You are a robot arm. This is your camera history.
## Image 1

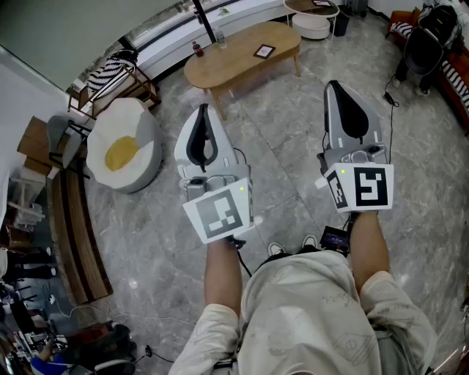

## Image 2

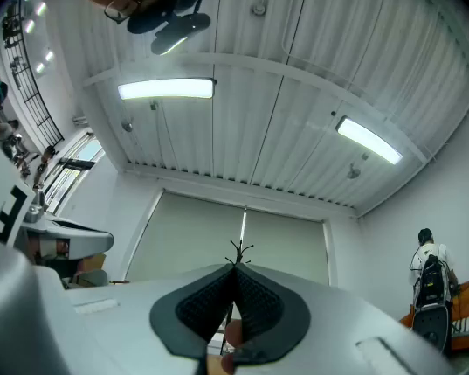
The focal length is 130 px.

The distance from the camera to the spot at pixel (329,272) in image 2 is 5.8 ft.
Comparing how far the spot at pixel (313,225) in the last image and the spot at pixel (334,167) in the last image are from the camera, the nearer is the spot at pixel (334,167) in the last image.
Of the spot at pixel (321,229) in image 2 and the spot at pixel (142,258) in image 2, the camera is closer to the spot at pixel (142,258) in image 2.
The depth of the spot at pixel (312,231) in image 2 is 7.6 ft.
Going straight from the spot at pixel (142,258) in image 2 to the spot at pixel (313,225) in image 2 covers 10.6 ft.
